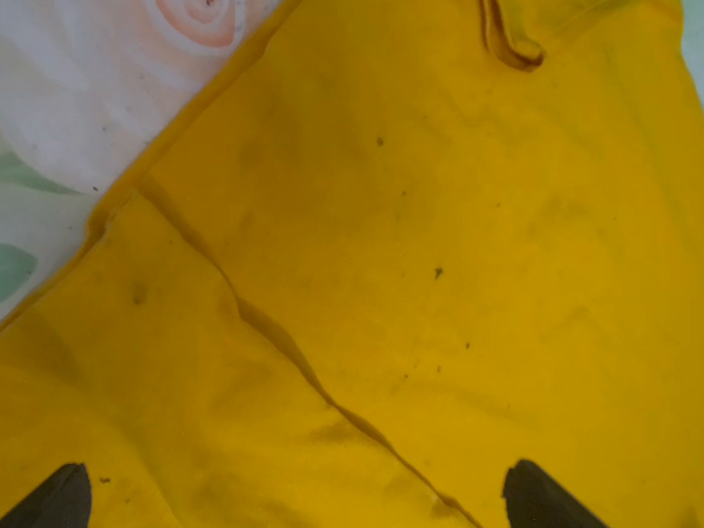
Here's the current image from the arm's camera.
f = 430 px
If I'm looking through this camera, how far away is the surface at 640,356?

26.5 centimetres

If I'm looking through this camera, how far away is the surface at 332,0?

13.0 centimetres

If I'm looking through this camera, how far away is the surface at 197,210?

12.3 centimetres

If I'm looking through this camera, how far away is the surface at 450,343?

18.8 centimetres

If I'm looking through this camera, how far away is the surface at 255,511?

14.9 centimetres

If I'm looking through this camera, how far away is the surface at 295,217?

14.0 centimetres

